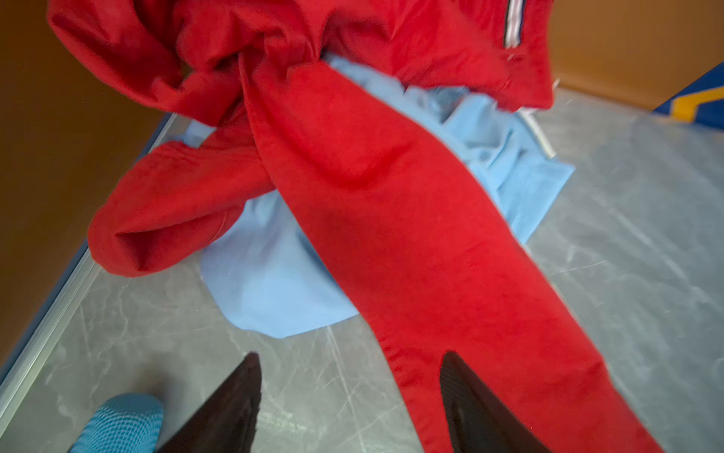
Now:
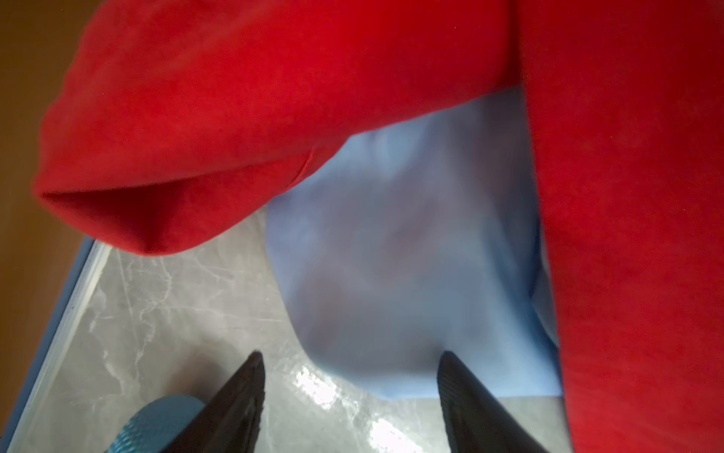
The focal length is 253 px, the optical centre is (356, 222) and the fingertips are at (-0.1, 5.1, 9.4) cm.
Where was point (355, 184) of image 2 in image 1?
[249, 230]
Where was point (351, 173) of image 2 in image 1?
[246, 228]
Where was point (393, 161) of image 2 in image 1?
[264, 218]
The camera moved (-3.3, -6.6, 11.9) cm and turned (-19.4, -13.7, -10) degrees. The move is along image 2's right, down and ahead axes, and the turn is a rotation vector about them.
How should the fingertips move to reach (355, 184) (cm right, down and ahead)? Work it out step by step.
In image 1: (249, 230)
Lens distortion: small
Corrected for the turn = (249, 230) rotated by (19.4, 13.7, 10) degrees = (319, 131)
Shift in y = 131 − 184 = -53 px
Pixels from centre = 131 − 222 = -91 px
Depth = (focal length × move down − pixels from centre × move ahead) / shift = (253 × (-6.6) − (-91) × 11.9) / (-53) = (-1669.8 − (-1082.9)) / (-53) = -586.9 / (-53) = 11.1 cm
Right of the camera = (x − centre x) × depth / focal length = (355 − 356) × 11.1 / 253 = 0.0 cm
Down from the camera = (y − centre y) × depth / focal length = (184 − 222) × 11.1 / 253 = -1.7 cm
Offset = (right, down, depth) − fingertips = (0.0, -1.7, 11.1) − (-0.1, 5.1, 9.4) = (0.1, -6.8, 1.7) cm
If I closed now, would that point be between the fingertips? no
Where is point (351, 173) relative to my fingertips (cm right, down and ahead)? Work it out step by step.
In image 1: (246, 228)
Lens distortion: small, but non-square pixels can throw off triangulation
Depth by eye ≈ 10.4 cm
Right of the camera = (x − centre x) × depth / focal length = (351 − 356) × 10.4 / 253 = -0.2 cm
Down from the camera = (y − centre y) × depth / focal length = (173 − 222) × 10.4 / 253 = -2.0 cm
Offset = (right, down, depth) − fingertips = (-0.2, -2.0, 10.4) − (-0.1, 5.1, 9.4) = (-0.1, -7.1, 1.0) cm
If I closed now, would that point be between the fingertips? no
